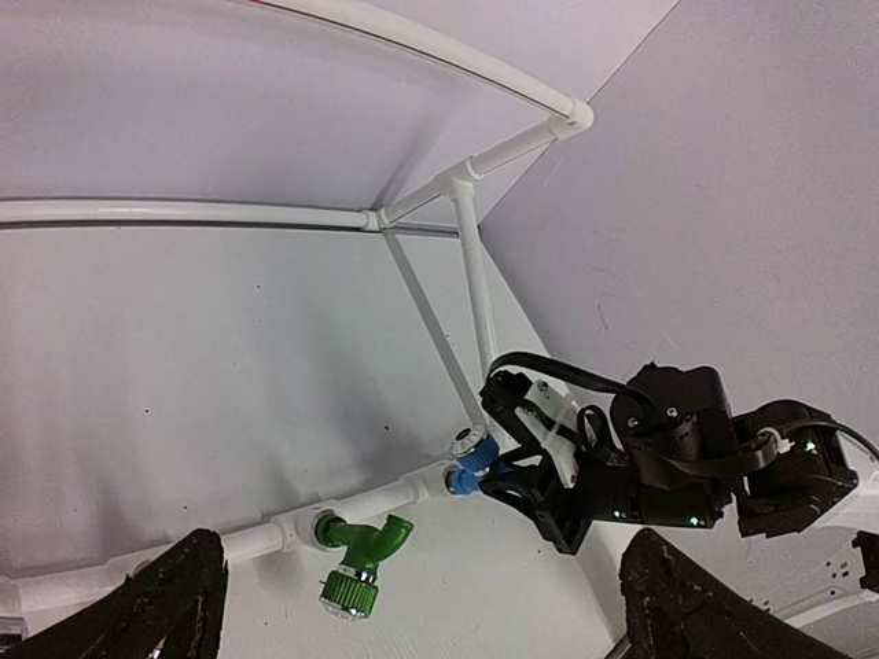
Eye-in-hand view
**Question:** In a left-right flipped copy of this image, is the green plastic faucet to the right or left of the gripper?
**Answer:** right

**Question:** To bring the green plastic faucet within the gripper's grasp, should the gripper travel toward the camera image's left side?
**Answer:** yes

